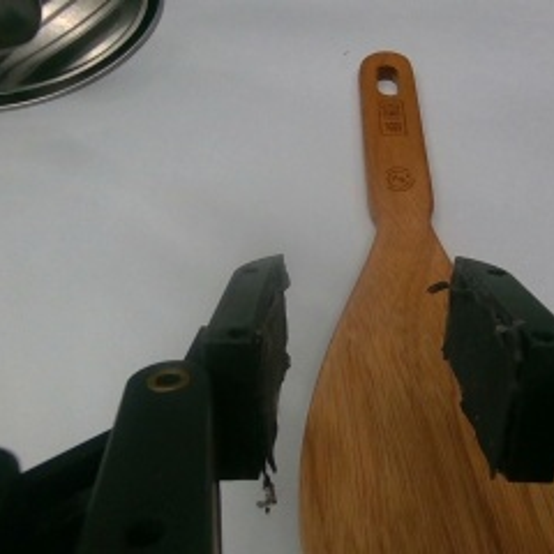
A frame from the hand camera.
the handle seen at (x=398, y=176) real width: 2.4 centimeters
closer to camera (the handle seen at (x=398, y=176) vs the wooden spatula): the wooden spatula
